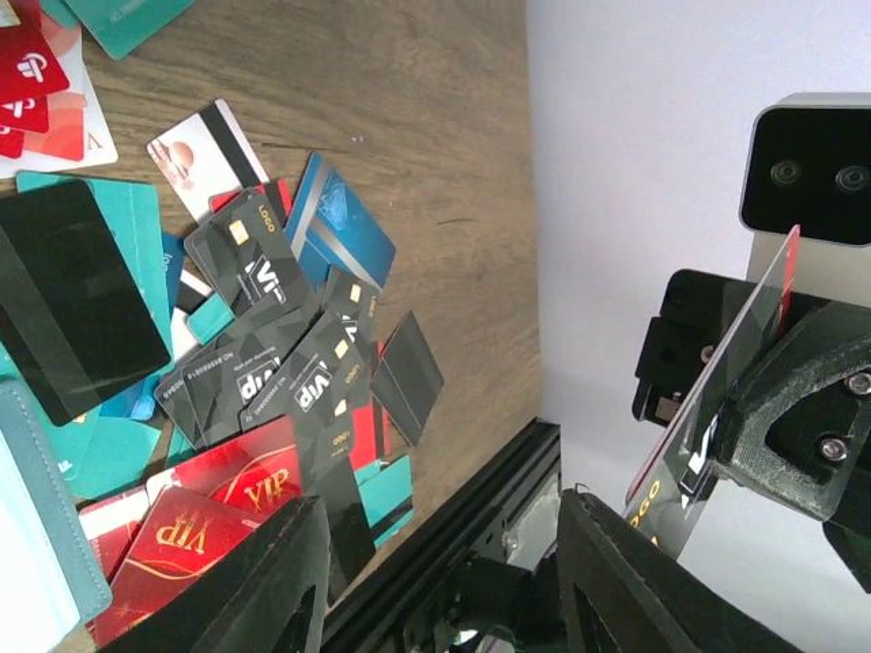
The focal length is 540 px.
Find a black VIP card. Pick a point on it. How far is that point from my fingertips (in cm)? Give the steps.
Where the fingertips would meet: pixel (444, 525), depth ≈ 9.5 cm
Black VIP card: pixel (79, 336), depth ≈ 21.3 cm
Forward = object depth - fingertip depth = 21.3 - 9.5 = 11.8 cm
Right of the fingertips ≈ -14.7 cm
Down from the fingertips ≈ -3.3 cm
Distance = √(forward² + right² + down²) = √(11.8² + (-14.7)² + (-3.3)²) = 19.1 cm
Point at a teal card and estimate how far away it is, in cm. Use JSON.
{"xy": [123, 26], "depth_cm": 22.4}
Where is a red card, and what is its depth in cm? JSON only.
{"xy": [249, 472], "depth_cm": 28.5}
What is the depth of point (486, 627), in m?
0.461
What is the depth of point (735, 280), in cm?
18.4
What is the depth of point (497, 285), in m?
0.569
